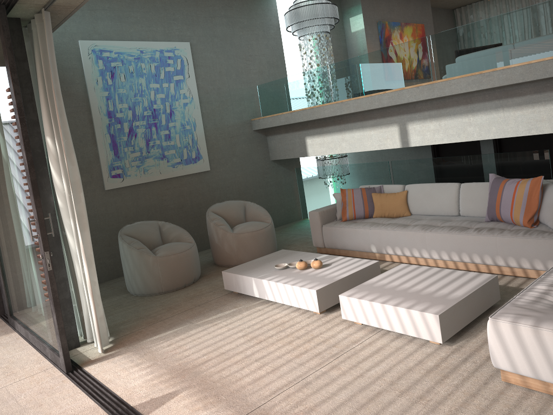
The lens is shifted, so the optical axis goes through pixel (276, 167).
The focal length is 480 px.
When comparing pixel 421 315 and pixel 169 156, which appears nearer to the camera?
pixel 421 315

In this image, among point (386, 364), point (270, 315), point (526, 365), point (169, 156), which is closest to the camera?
point (526, 365)

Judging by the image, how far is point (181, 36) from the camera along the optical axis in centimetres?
748

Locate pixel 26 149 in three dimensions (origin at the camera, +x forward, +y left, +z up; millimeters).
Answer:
(3669, 1924, 138)

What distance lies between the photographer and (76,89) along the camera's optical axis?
21.0 feet

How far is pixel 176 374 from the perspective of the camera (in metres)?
3.49

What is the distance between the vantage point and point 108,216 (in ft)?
21.6

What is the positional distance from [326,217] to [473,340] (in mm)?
3014

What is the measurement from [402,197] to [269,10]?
4580 millimetres

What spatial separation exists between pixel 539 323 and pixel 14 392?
369 cm

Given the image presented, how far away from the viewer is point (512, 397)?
2.61 metres

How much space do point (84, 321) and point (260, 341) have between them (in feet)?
5.70

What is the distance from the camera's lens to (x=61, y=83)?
6272 millimetres

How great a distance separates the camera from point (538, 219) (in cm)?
454

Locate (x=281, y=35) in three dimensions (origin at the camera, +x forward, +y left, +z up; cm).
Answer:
(905, -10, 249)

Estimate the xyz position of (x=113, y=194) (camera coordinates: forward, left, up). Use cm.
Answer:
(664, 227, -38)

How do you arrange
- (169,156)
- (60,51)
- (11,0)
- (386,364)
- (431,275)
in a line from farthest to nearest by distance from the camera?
(169,156), (60,51), (431,275), (11,0), (386,364)

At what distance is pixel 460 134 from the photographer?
5785mm

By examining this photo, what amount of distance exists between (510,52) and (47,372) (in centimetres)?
542

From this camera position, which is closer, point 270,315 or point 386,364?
point 386,364

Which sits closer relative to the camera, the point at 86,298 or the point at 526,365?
the point at 526,365

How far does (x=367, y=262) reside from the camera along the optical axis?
15.3 ft

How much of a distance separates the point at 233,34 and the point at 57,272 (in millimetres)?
5198
